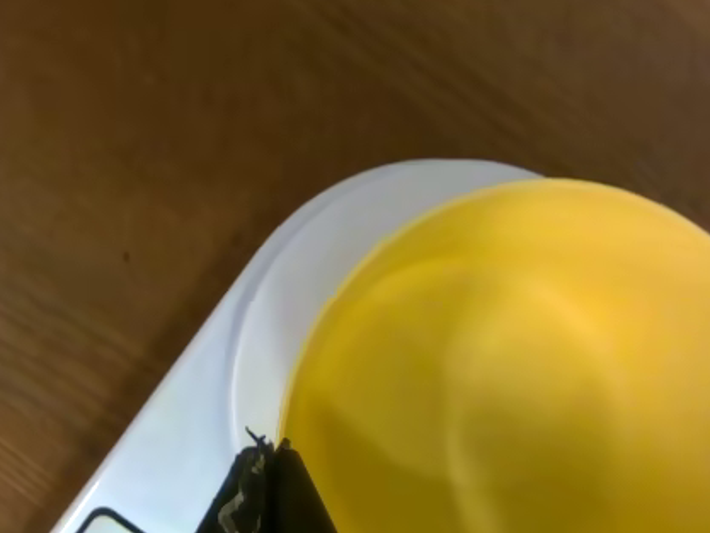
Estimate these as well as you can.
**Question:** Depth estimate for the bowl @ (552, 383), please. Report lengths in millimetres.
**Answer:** 157 millimetres

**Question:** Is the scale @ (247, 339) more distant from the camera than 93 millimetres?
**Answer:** Yes

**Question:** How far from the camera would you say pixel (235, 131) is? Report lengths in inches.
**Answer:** 7.7 inches

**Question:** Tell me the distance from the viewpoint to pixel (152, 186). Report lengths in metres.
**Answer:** 0.185 metres

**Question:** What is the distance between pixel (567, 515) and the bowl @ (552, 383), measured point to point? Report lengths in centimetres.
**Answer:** 3.5 centimetres

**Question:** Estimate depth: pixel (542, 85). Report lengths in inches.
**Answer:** 9.0 inches

